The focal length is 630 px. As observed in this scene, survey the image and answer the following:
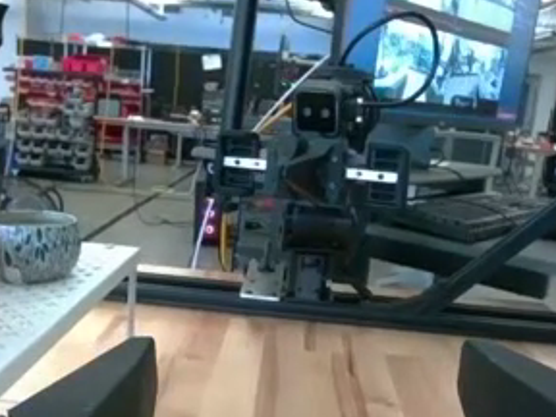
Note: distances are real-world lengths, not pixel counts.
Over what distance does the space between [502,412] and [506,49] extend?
116.3 centimetres

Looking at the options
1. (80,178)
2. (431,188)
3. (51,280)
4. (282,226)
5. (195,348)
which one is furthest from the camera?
(80,178)

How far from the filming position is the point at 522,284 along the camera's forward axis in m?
0.79

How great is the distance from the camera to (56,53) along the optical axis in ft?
12.06

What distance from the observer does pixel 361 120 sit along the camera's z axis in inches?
25.49

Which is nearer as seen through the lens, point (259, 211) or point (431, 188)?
point (259, 211)

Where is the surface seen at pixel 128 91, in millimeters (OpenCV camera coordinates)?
(-872, -673, 3644)

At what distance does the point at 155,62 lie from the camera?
368.9 centimetres

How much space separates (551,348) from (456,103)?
54.1 cm

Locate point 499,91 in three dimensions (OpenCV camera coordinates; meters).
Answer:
(0.396, -0.209, 1.155)

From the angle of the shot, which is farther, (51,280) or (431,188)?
(431,188)

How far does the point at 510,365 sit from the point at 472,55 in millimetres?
1074

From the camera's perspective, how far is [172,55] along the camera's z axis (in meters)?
3.63

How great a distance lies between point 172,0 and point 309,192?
336.7cm

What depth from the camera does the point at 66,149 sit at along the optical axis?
3.55m

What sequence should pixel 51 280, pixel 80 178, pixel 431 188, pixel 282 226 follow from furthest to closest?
pixel 80 178, pixel 431 188, pixel 282 226, pixel 51 280

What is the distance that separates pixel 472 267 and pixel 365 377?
22.9 centimetres

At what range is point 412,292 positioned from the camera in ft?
2.42

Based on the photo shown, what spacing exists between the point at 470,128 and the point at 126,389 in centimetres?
113.1

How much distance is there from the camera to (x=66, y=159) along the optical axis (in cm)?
355.7

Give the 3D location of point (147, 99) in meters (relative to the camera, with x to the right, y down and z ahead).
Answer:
(-0.765, -0.632, 3.670)

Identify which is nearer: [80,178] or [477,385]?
[477,385]

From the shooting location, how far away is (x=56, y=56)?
3646 mm
